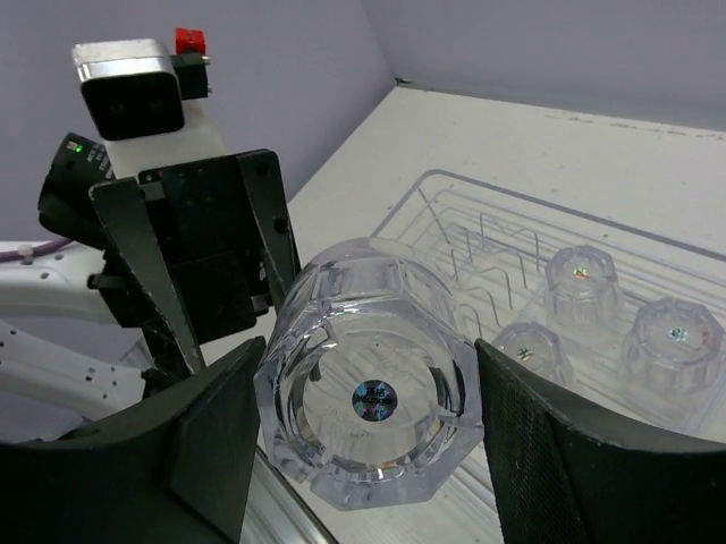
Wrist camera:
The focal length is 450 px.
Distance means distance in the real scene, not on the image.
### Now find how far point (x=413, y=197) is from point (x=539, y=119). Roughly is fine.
I'd say 24 cm.

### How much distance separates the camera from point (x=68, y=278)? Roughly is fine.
Around 34 cm.

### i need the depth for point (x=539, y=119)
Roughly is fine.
It's 73 cm away.

